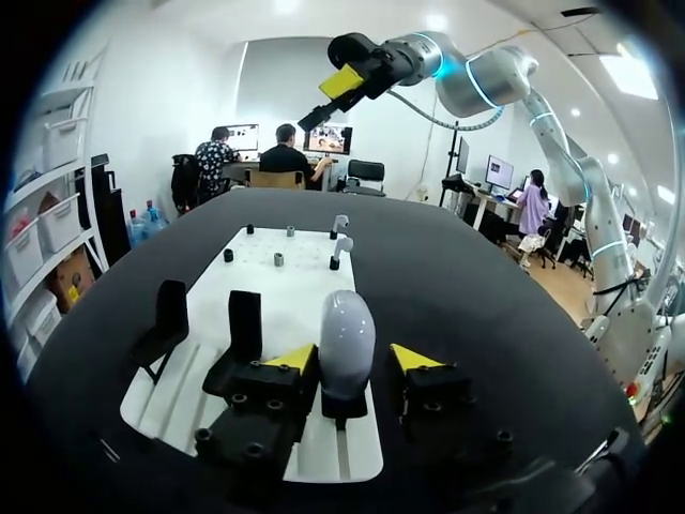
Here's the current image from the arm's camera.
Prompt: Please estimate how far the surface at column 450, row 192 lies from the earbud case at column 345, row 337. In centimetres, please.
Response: 307.4 cm

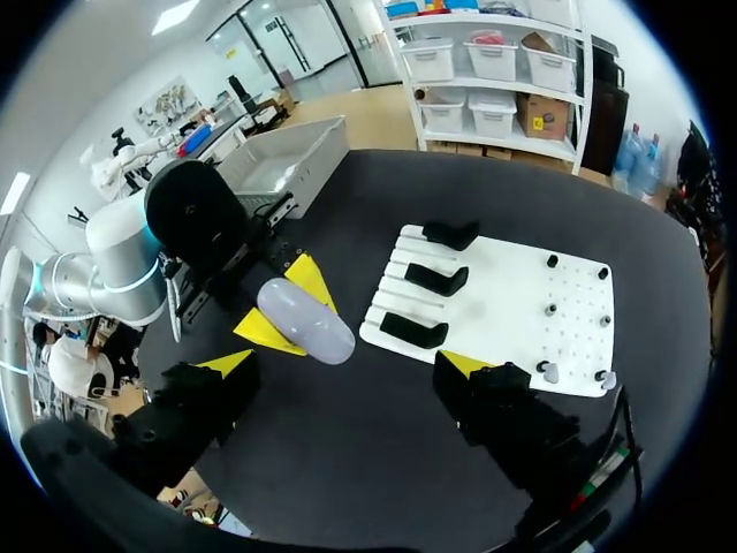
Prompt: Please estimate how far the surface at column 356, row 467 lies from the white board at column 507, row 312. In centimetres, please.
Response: 22.1 cm

